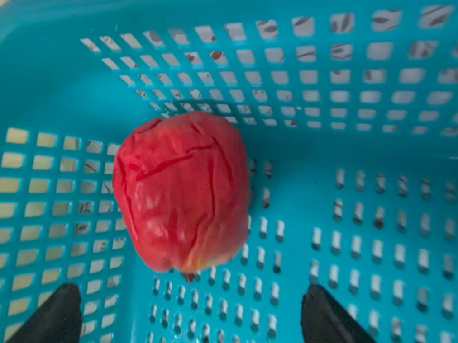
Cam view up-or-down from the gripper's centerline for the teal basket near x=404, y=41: Up.
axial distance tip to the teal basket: 2.6 centimetres.
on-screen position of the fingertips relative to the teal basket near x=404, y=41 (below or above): Below.
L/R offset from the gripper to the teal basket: Right by 6.2 centimetres.
